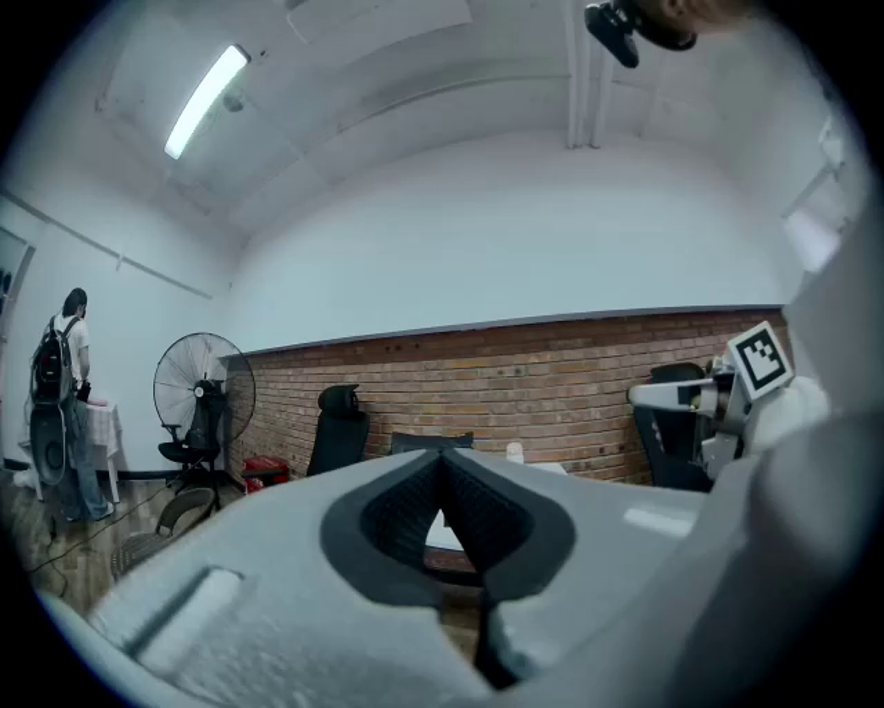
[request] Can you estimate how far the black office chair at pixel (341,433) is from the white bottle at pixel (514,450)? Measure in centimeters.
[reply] 83.4 cm
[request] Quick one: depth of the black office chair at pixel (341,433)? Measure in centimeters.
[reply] 97.8 cm
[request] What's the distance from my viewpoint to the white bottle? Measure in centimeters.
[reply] 75.2 cm
